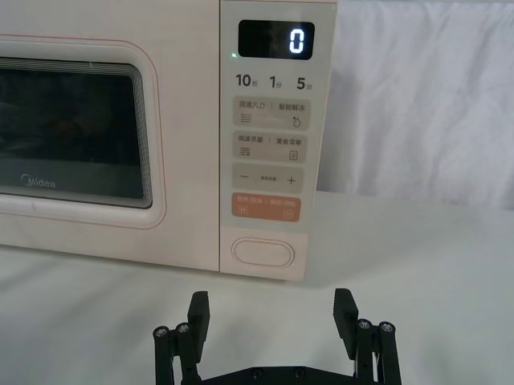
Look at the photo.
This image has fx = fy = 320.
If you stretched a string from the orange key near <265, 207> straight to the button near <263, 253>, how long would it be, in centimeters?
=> Around 4.6 cm, point to point.
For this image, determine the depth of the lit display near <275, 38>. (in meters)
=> About 0.220 m.
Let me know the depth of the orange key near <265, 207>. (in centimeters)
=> The depth is 27.1 cm.
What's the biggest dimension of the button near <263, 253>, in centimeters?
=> I'd say 5.7 cm.
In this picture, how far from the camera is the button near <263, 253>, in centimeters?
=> 29.0 cm from the camera.
